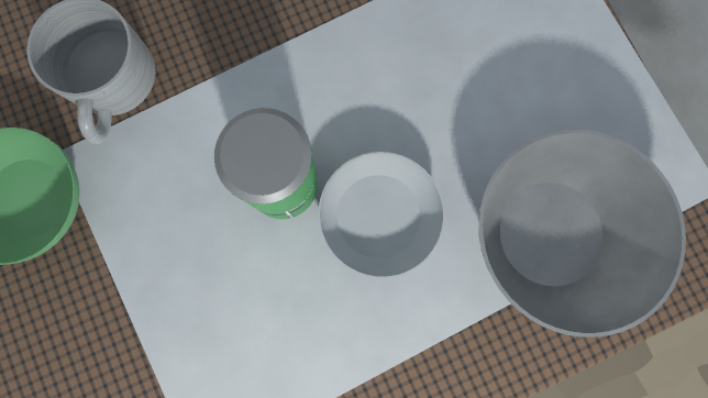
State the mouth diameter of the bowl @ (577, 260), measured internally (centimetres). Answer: 13.1
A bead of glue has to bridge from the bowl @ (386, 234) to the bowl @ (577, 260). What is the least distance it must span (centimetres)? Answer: 2.5
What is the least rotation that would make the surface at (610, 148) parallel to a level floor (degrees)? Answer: 72
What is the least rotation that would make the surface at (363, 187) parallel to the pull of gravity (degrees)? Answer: 90
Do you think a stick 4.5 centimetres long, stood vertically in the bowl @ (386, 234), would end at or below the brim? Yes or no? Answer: No
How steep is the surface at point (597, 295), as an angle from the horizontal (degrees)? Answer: 59
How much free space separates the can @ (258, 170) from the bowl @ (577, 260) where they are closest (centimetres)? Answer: 11.1
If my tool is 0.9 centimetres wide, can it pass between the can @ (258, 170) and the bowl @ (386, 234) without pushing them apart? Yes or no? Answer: No
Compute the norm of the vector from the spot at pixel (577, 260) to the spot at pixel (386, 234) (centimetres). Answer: 14.4
